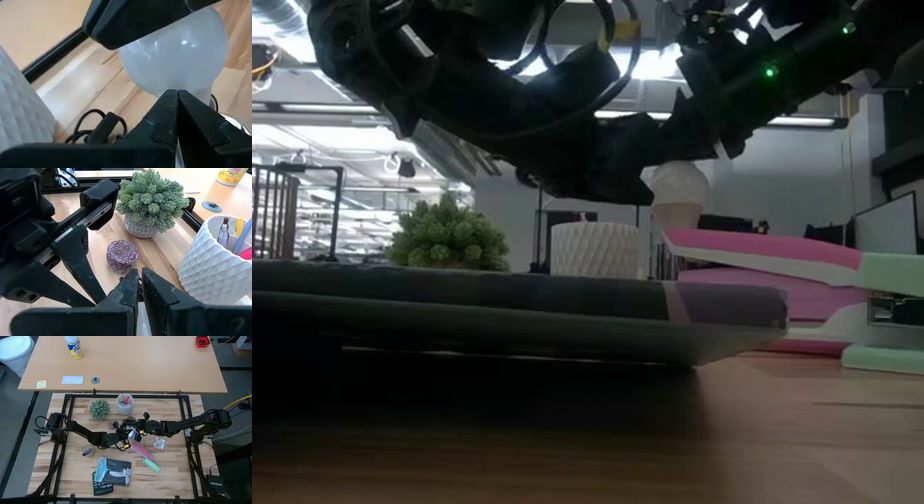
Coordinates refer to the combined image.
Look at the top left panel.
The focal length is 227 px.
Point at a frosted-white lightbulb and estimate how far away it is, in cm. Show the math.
Location: (178, 54)
Opposite edges: (143, 90), (228, 49)
Span in pixels = sqrt((228 - 143)^2 + (90 - 49)^2) = 94 px
True span: about 5.0 cm
Depth = focal length * true span / span in pixels = 227 * 5.0 / 94 = 12.1 cm
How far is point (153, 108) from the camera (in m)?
0.081
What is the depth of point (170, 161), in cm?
3.4
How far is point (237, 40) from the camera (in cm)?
32.7
